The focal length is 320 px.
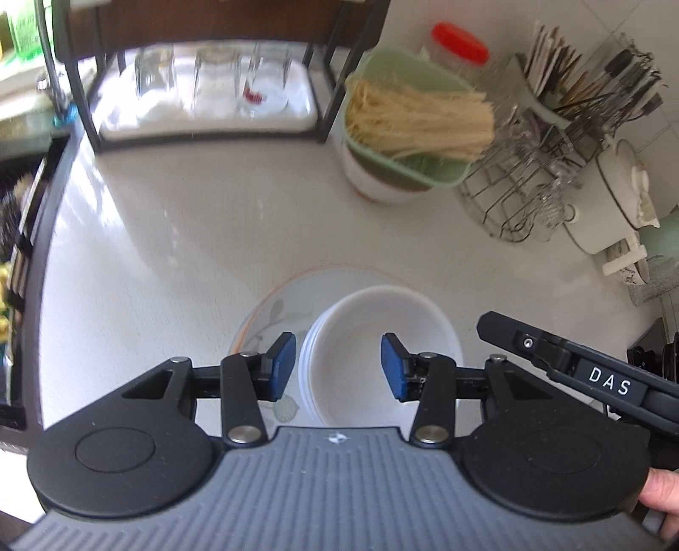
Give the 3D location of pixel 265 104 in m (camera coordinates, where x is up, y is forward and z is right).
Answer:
(0.200, 0.350, -0.091)

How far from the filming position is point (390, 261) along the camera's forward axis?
342mm

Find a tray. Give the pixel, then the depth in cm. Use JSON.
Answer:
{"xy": [212, 124], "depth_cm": 31.8}

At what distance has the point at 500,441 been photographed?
54 millimetres

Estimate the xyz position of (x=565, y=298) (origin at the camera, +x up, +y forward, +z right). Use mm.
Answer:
(-52, 428, 374)

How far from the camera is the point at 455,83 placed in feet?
0.935

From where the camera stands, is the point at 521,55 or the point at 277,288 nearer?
the point at 277,288

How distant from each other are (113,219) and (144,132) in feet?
0.357

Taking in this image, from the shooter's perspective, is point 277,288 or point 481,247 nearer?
point 277,288

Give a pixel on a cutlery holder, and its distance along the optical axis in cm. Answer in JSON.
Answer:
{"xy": [542, 96], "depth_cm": 39.4}

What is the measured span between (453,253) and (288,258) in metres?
0.204

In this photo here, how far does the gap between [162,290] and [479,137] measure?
324mm

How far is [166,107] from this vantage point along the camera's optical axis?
31.7cm

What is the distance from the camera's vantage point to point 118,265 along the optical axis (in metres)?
0.246

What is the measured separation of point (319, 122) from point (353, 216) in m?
0.133

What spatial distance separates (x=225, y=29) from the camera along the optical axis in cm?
26.1

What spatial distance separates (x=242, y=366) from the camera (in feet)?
0.303

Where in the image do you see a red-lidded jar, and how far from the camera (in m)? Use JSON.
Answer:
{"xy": [458, 43], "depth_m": 0.330}

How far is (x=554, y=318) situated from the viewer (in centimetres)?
40.1

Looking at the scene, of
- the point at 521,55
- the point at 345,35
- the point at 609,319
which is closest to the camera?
the point at 345,35

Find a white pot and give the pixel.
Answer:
[615,195]
